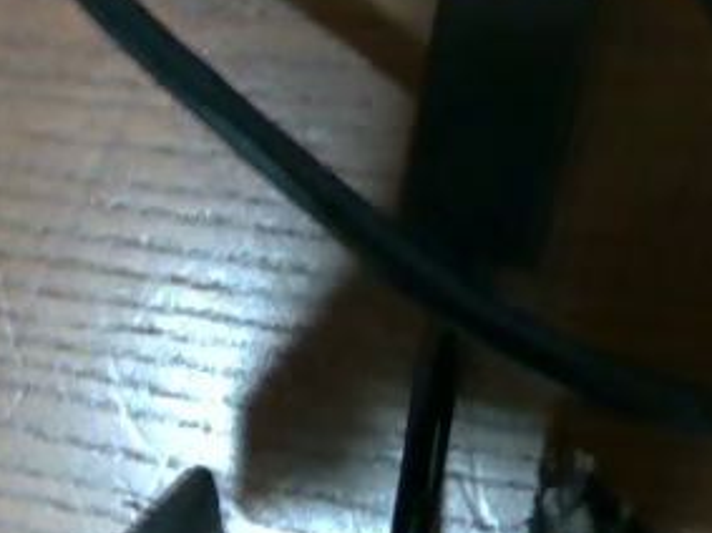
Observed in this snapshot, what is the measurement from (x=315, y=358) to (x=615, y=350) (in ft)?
0.11

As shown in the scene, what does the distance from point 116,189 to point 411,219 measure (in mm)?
35

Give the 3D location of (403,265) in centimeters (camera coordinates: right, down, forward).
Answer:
(0.5, 0.0, 8.3)

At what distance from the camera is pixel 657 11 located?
80 millimetres

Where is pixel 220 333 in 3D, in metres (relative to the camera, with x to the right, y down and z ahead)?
(-0.016, 0.008, 0.098)

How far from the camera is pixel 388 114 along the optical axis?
0.09m

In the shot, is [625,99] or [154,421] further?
[154,421]

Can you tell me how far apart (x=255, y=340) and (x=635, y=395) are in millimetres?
43

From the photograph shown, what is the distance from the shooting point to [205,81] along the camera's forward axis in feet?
0.27

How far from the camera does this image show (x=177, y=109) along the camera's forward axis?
92 millimetres

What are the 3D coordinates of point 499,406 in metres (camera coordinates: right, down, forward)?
(0.017, 0.016, 0.094)

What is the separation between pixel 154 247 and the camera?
0.10m

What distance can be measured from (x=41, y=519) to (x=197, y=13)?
0.07 m

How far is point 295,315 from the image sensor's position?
0.10m

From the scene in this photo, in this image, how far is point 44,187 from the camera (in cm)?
9.8

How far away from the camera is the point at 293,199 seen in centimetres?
8.5

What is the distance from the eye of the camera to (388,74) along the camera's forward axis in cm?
8.6

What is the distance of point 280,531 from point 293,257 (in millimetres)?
36

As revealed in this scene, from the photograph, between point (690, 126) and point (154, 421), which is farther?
point (154, 421)
